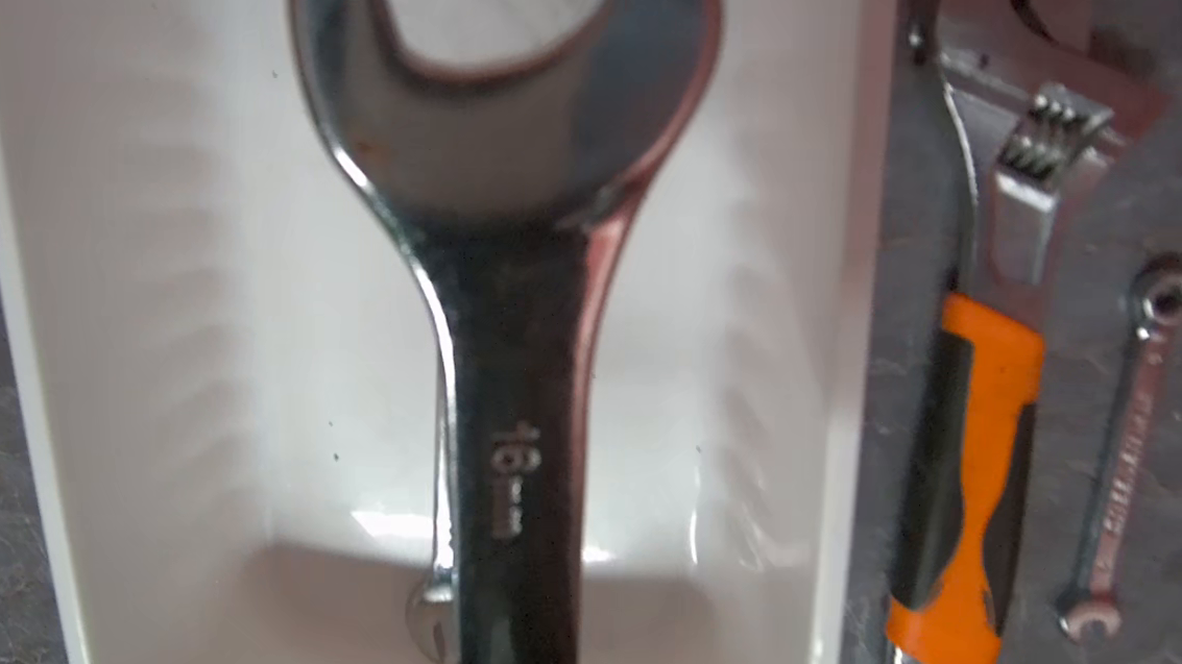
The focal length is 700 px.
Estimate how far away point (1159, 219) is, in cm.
17.4
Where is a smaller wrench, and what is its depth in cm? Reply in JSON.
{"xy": [1167, 286], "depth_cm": 17.5}
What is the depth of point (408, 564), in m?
0.214
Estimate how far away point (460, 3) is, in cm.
18.0
